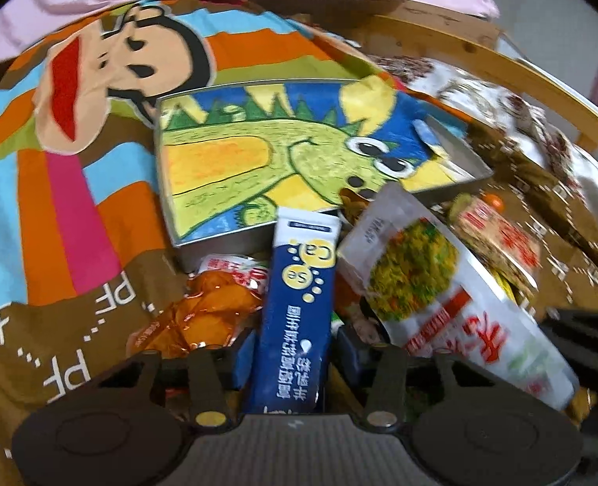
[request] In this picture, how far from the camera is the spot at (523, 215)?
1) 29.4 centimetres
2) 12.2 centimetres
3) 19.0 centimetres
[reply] 1) 29.4 centimetres
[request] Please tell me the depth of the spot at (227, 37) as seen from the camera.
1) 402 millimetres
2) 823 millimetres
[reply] 1) 402 millimetres
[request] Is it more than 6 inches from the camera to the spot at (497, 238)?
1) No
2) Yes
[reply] 2) Yes
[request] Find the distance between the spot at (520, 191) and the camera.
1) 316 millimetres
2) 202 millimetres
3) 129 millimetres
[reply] 1) 316 millimetres
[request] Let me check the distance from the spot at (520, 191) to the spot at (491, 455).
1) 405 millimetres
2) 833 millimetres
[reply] 1) 405 millimetres
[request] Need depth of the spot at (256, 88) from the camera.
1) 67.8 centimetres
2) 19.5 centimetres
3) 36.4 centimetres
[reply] 3) 36.4 centimetres
